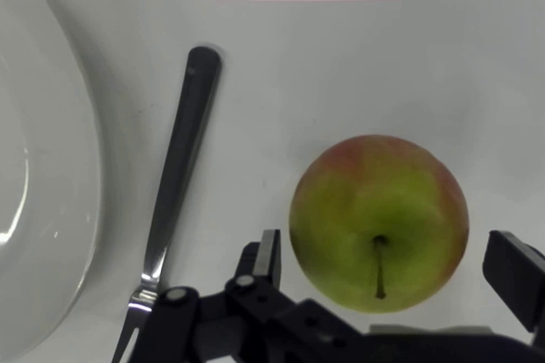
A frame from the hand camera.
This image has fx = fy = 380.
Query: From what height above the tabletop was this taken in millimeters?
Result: 178 mm
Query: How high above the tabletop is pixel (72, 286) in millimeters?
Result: 24 mm
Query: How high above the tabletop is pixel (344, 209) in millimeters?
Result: 56 mm
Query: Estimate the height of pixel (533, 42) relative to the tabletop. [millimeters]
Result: 0 mm
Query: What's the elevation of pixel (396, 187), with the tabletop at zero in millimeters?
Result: 56 mm
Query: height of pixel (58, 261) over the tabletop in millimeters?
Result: 21 mm
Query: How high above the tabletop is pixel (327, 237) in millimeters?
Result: 56 mm
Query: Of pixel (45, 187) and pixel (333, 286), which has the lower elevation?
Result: Pixel (45, 187)
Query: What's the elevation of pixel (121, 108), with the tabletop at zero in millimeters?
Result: 0 mm
